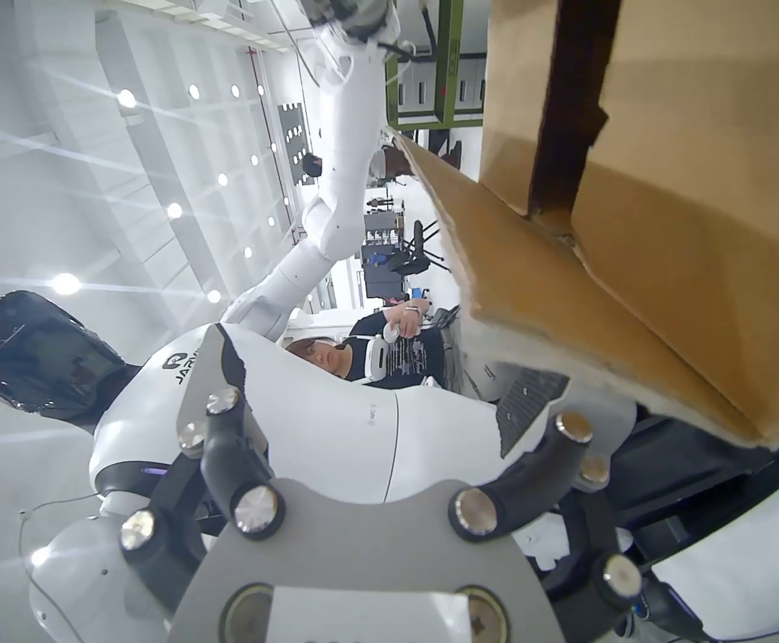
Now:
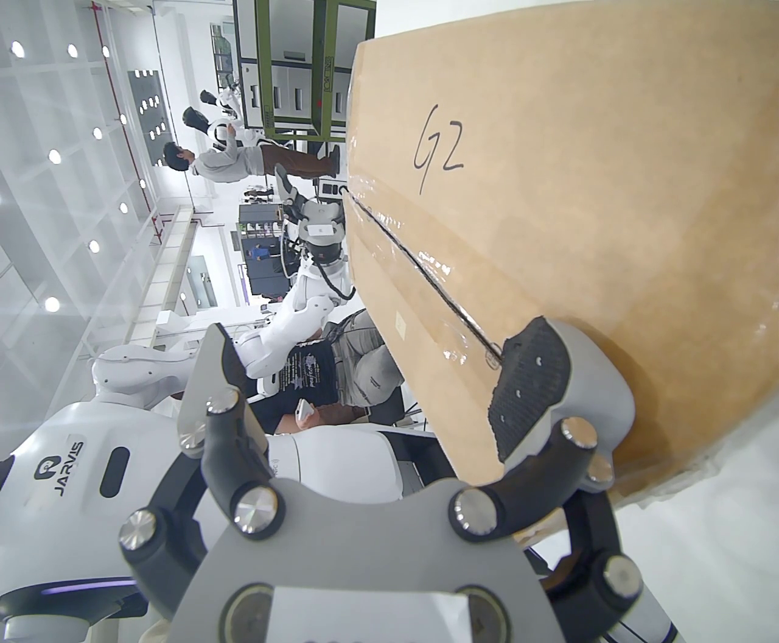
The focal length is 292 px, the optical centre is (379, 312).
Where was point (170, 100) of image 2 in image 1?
[310, 127]
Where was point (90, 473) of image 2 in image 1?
hidden
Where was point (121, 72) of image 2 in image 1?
[272, 106]
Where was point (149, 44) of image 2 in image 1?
[294, 80]
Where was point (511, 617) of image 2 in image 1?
on the gripper
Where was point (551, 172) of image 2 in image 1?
out of view
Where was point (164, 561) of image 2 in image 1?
on the gripper
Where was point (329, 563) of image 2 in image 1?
on the gripper
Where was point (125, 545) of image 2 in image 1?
on the gripper
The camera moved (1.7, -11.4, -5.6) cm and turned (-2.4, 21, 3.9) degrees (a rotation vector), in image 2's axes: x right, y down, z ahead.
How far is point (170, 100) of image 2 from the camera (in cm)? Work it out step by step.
Match in image 1: (310, 127)
Lens distortion: too large to triangulate
Depth ≈ 480.6 cm
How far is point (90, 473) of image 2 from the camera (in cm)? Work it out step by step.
Match in image 1: hidden, so can't triangulate
Depth ≈ 35.0 cm
